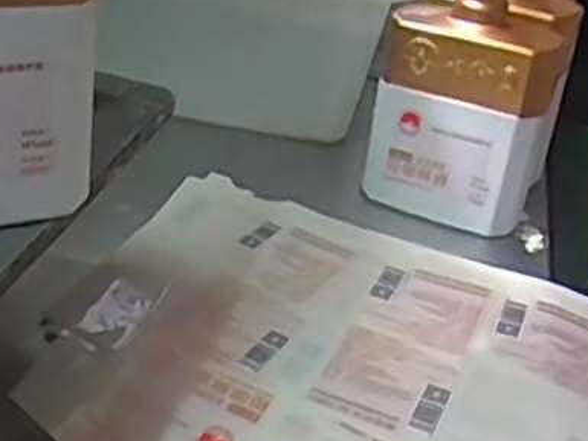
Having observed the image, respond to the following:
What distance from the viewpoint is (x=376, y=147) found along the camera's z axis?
0.649m

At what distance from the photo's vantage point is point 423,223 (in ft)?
2.153

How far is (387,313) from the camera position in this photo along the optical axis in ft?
1.803

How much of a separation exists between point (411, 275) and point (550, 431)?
0.480ft

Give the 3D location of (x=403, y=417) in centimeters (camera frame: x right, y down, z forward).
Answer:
(5.7, 10.2, 47.1)

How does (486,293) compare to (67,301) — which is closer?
(67,301)

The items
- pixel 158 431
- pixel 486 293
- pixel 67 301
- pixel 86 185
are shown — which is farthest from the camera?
pixel 486 293

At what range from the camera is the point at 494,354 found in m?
0.518

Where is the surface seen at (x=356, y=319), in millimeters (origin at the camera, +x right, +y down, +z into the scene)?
(37, 59, 538)

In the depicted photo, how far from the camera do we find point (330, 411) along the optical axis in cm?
46.8

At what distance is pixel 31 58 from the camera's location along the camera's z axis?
32.2cm

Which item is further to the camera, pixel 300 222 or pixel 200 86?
pixel 200 86

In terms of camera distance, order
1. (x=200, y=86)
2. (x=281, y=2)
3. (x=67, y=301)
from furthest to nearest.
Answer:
1. (x=200, y=86)
2. (x=281, y=2)
3. (x=67, y=301)

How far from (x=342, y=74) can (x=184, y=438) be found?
0.341 meters

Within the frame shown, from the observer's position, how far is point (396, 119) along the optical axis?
626 mm

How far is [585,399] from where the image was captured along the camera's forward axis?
496 millimetres

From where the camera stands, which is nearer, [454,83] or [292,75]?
[454,83]

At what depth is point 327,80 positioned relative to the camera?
691 mm

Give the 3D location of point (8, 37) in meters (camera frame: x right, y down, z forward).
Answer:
(-0.101, -0.065, 0.314)

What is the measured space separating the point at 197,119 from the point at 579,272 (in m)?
0.804

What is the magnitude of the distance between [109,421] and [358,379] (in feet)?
0.454

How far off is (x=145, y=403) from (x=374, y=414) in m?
0.118

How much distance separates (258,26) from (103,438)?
351 mm
